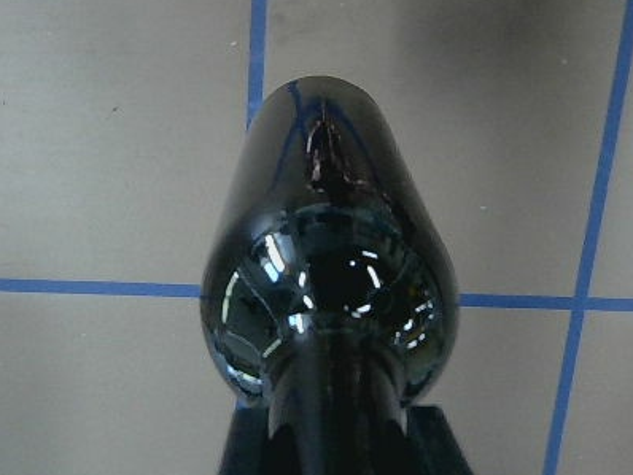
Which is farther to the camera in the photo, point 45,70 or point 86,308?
point 86,308

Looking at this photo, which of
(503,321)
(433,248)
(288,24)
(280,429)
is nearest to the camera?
(280,429)

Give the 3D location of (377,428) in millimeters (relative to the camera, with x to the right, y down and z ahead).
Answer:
(12, 39, 154)

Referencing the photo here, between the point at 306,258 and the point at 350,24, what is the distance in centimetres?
30.7

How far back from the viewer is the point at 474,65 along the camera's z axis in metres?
0.477

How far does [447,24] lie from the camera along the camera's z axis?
0.466m

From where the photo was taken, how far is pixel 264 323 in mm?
191

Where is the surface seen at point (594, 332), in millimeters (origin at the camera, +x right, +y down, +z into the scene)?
(202, 69, 553)

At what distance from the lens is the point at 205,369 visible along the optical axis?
551 millimetres

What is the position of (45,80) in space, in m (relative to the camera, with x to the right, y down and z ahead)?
(-0.177, -0.103, 0.468)

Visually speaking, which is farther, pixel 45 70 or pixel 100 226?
pixel 100 226

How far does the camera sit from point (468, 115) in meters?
0.489

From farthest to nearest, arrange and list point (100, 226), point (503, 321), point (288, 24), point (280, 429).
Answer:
point (503, 321) > point (100, 226) > point (288, 24) > point (280, 429)

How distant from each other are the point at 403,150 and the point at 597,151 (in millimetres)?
131

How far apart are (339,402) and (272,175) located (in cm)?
9.4

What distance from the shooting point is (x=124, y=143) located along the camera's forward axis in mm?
486

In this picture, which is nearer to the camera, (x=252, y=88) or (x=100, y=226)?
(x=252, y=88)

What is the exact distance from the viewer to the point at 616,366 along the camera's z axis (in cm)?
56.4

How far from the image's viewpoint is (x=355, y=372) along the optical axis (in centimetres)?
16.8

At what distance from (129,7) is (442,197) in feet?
0.801

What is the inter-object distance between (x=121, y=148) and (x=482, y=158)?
244 mm

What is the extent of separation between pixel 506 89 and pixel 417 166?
0.077m

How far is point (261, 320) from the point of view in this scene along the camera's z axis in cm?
19.2
